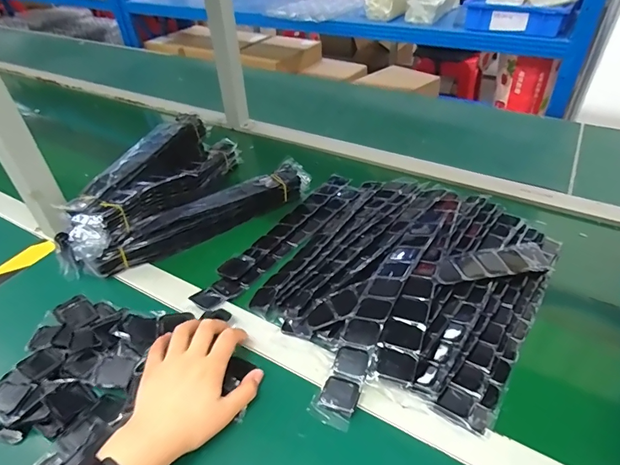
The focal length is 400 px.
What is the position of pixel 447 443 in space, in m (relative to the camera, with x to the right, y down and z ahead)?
(0.127, 0.195, 0.369)

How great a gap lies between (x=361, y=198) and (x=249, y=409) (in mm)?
382

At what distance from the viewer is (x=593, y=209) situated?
2.025ft

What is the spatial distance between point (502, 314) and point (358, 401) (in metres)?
0.203

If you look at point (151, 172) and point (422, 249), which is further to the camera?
point (151, 172)

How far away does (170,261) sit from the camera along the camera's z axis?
0.585 m

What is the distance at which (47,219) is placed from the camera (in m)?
0.610

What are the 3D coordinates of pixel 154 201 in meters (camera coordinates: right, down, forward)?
(-0.225, -0.044, 0.579)

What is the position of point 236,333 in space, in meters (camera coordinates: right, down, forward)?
(-0.079, 0.108, 0.429)

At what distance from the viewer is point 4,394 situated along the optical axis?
0.402 meters

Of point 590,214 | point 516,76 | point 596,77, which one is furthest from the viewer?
point 516,76

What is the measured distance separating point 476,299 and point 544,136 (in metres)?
0.531

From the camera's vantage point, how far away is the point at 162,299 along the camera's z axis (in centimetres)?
57.3

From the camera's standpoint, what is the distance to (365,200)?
65.9 cm

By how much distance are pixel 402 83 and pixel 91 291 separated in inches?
60.20

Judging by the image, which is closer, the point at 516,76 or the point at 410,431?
the point at 410,431

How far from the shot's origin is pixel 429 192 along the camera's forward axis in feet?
2.120

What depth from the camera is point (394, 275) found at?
0.483m

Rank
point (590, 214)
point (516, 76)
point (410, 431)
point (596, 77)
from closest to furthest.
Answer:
point (410, 431)
point (590, 214)
point (596, 77)
point (516, 76)

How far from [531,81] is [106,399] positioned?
1.451 metres

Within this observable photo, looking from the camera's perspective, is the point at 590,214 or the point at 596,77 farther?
the point at 596,77

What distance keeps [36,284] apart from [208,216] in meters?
0.248

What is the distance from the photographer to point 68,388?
0.416 meters
